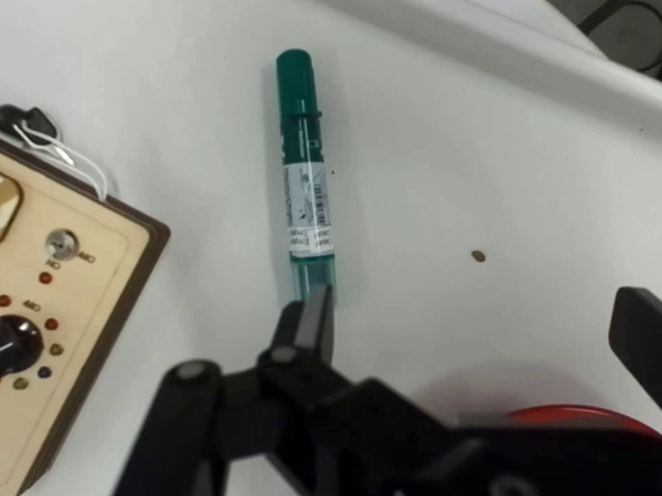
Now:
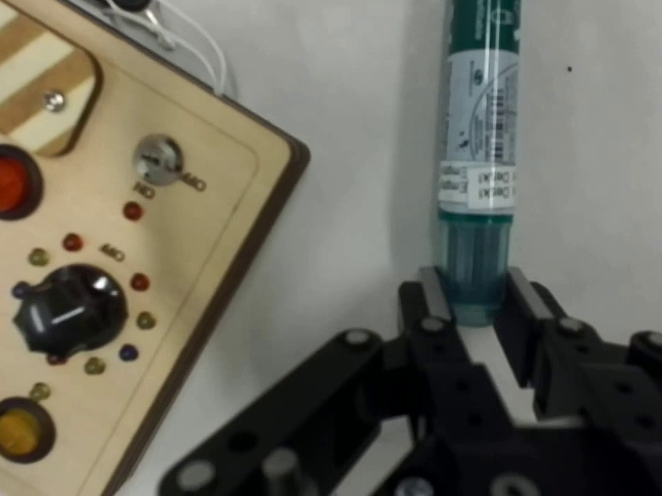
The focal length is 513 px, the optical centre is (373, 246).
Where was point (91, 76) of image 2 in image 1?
[16, 195]
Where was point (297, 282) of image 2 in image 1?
[166, 319]
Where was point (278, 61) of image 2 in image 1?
[145, 173]
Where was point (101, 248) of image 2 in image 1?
[24, 303]
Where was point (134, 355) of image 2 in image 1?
[48, 374]
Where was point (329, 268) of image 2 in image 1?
[188, 308]
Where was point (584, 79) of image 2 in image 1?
[342, 179]
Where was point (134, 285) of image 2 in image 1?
[47, 326]
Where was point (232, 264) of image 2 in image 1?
[115, 308]
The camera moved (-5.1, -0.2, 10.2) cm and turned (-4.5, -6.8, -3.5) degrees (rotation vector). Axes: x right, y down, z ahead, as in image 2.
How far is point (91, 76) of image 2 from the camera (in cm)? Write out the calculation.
In image 1: (16, 195)
Lens distortion: small
With the camera's turn undone = (16, 195) rotated by (4.5, 6.8, 3.5) degrees = (101, 140)
Parallax in y = 140 - 76 = 64 px
Pixels from centre = 140 - 246 = -106 px
Depth = (focal length · move down - pixels from centre · move ahead) / parallax = (513 · (-0.2) - (-106) · 10.2) / 64 = (-102.6 - (-1081.2)) / 64 = 978.6 / 64 = 15.3 cm
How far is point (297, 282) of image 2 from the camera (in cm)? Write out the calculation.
In image 1: (166, 319)
Lens distortion: small
With the camera's turn undone = (166, 319) rotated by (4.5, 6.8, 3.5) degrees = (232, 266)
Parallax in x = 232 - 297 = -65 px
Pixels from centre = 232 - 373 = -141 px
Depth = (focal length · move right - pixels from centre · move ahead) / parallax = (513 · (-5.1) - (-141) · 10.2) / (-65) = (-2616.3 - (-1438.2)) / (-65) = -1178.1 / (-65) = 18.1 cm
